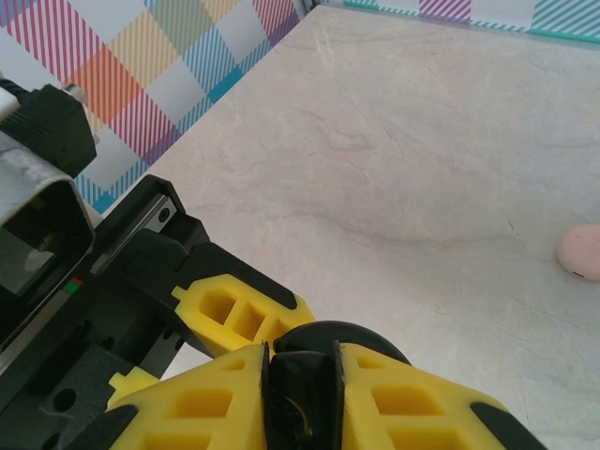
**Question:** Does the spot at pixel 142,152 lie farther from the camera than the spot at pixel 122,406?
**Answer:** Yes

**Question:** Does the spot at pixel 487,388 lie farther from the camera than the spot at pixel 367,261?
**Answer:** No

**Question:** Does the spot at pixel 487,327 lie farther from the camera than the spot at pixel 217,36?
**Answer:** No

**Question:** How far into the scene is the spot at pixel 552,323, counting from the camera? (Unit: cm)
**Answer:** 31.0 cm

**Question:** Can you estimate how far the spot at pixel 142,152 is from the spot at pixel 487,327? (Unit: cm)
**Answer:** 61.6 cm

